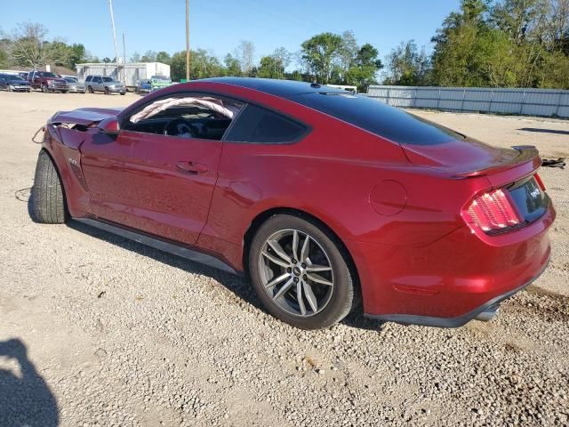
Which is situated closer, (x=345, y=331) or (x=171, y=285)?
(x=345, y=331)

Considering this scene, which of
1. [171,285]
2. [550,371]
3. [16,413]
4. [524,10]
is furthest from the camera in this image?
[524,10]

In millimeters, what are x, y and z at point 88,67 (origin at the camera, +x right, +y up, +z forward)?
(-28997, 21632, 65812)

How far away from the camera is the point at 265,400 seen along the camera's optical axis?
224cm

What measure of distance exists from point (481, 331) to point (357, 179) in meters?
1.36

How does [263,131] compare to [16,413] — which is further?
[263,131]

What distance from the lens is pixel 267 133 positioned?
291cm

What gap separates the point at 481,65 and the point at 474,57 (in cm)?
152

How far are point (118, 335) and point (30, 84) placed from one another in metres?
42.6

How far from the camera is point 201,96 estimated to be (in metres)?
3.34

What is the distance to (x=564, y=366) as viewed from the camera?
2.53m

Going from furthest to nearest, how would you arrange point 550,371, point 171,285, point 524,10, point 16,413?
point 524,10 > point 171,285 > point 550,371 > point 16,413

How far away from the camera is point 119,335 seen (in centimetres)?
272

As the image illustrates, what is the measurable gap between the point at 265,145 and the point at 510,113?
117ft

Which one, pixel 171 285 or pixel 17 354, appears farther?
pixel 171 285

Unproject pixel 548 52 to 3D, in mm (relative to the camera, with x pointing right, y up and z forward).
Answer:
(27049, 16467, 45656)

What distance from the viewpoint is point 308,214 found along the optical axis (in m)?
2.66

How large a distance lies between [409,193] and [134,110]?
242cm

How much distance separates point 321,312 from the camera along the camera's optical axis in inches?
107

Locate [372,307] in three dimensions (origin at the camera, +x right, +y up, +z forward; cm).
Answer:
(50, -53, 254)

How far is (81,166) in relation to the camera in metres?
3.94

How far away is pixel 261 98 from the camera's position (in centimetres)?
302

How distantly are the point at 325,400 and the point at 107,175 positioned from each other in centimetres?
256
